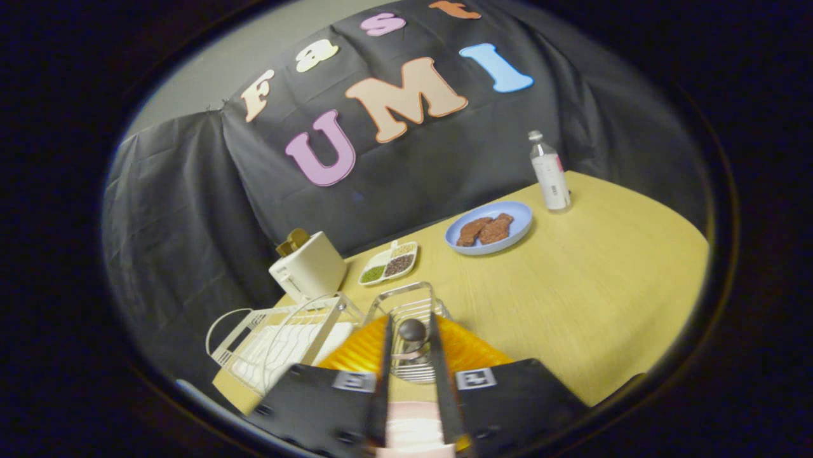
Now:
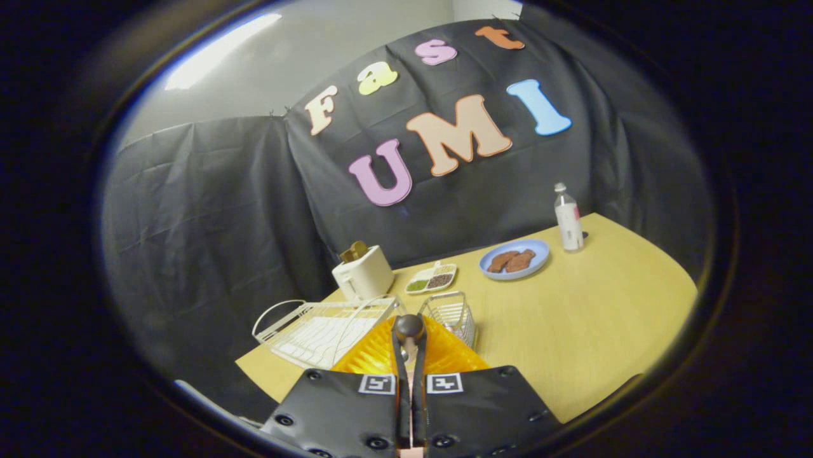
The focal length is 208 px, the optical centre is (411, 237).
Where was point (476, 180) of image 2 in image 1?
[429, 145]
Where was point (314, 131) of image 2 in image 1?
[248, 117]
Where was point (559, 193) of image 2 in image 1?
[535, 142]
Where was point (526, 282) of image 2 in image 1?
[510, 254]
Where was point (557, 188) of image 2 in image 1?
[532, 136]
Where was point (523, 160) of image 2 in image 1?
[482, 119]
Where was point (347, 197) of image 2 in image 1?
[286, 182]
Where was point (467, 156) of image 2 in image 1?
[417, 118]
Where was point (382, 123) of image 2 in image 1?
[320, 96]
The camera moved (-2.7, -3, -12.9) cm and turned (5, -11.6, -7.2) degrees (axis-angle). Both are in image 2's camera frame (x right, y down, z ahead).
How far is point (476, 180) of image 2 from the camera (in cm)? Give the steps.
Match in image 1: (429, 145)
Lens distortion: too large to triangulate
Depth by eye: about 78.2 cm
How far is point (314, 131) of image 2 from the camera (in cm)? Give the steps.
Match in image 1: (248, 117)
Lens distortion: too large to triangulate
Depth by eye: about 103.0 cm
